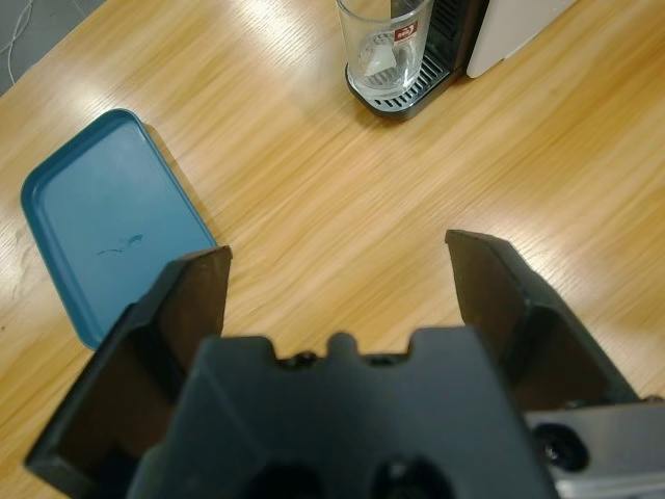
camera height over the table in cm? 29.4
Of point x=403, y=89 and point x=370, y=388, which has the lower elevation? point x=403, y=89
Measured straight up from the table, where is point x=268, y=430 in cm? 24.8
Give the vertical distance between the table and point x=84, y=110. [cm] 0.0
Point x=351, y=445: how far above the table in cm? 24.9
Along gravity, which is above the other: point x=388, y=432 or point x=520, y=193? point x=388, y=432
